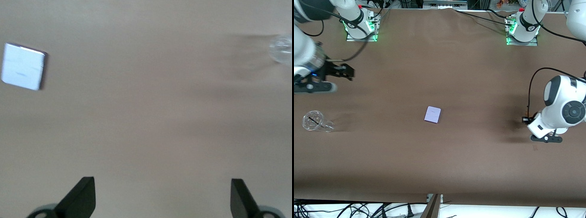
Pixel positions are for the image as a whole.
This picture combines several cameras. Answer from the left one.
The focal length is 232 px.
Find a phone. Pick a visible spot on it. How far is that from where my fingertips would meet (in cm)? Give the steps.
Where the fingertips would meet: at (165, 184), depth ≈ 16.4 cm
Phone: at (24, 66), depth ≈ 49.9 cm
Forward = object depth − fingertip depth = 49.9 − 16.4 = 33.5 cm
Right of the fingertips ≈ -33.0 cm
Down from the fingertips ≈ -13.3 cm
Straight-line distance = √(forward² + right² + down²) = √(33.5² + (-33.0)² + (-13.3)²) = 48.9 cm
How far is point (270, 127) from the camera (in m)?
0.573
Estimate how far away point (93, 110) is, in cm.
53.9
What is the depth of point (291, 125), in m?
0.575
